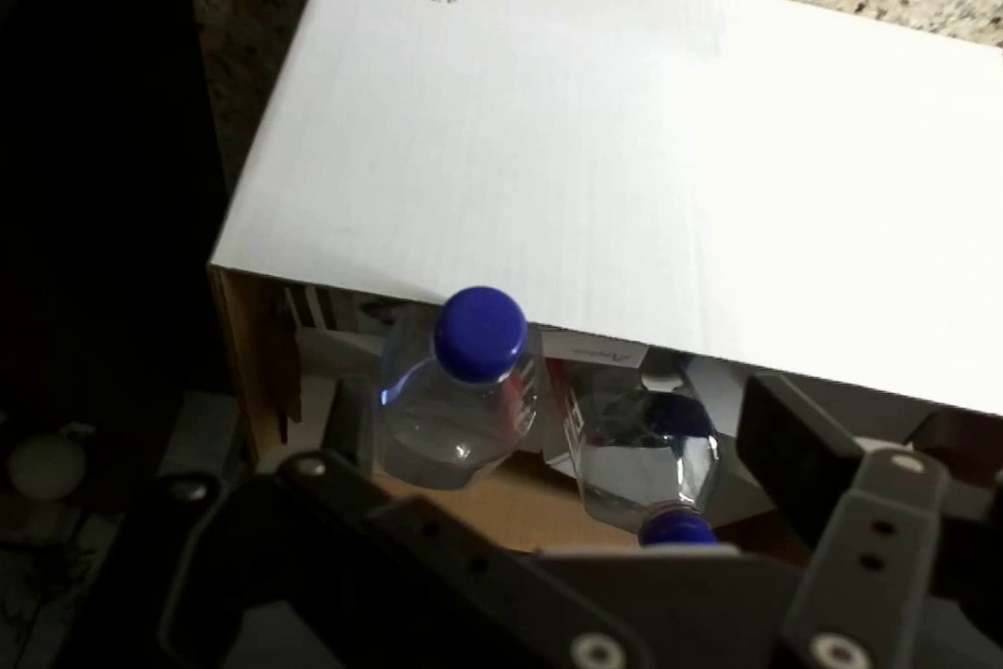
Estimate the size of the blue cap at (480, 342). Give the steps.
Actual span ≈ 3.1 cm
Opposite edges: (480, 286), (480, 382)
Apparent span = 382 − 286 = 96 px
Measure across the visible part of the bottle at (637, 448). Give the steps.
Actual span ≈ 6.8 cm
Opposite edges: (574, 465), (714, 428)
Apparent span = √((714 − 574)² + (465 − 428)²) = 145 px
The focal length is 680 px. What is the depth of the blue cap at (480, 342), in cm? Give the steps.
Depth = focal length × actual span ÷ apparent span = 680 × 3.1 ÷ 96 = 22.0 cm
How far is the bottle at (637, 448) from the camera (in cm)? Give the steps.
Depth = focal length × actual span ÷ apparent span = 680 × 6.8 ÷ 145 = 31.9 cm
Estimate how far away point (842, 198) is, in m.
0.31
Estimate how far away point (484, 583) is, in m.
0.08
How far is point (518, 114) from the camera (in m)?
0.30
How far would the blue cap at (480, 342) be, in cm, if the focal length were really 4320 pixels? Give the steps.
Depth = focal length × actual span ÷ apparent span = 4320 × 3.1 ÷ 96 = 139.5 cm
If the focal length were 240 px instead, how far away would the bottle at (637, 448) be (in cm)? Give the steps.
Depth = focal length × actual span ÷ apparent span = 240 × 6.8 ÷ 145 = 11.3 cm
